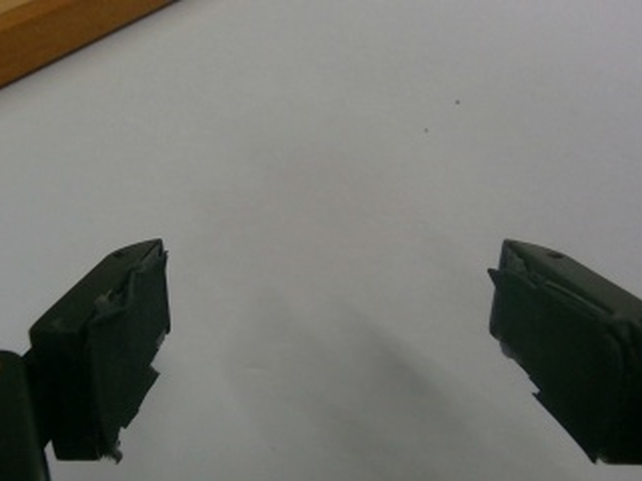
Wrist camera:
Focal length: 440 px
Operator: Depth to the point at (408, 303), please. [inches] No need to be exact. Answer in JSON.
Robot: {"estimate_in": 6}
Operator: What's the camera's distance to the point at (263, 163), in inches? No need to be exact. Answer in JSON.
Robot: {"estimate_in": 6}
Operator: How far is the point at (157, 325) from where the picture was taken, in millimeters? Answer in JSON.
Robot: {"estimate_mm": 87}
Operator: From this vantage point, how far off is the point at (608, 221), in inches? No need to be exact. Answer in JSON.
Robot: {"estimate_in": 7}
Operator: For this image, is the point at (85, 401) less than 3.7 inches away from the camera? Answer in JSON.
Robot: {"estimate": true}
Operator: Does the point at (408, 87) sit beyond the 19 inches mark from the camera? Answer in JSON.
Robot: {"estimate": false}
